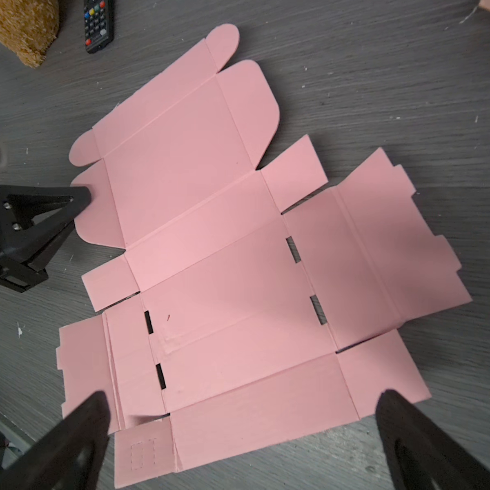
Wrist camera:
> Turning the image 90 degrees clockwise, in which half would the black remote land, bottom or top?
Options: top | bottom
top
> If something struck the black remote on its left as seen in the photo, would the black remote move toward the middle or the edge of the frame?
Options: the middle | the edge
the middle
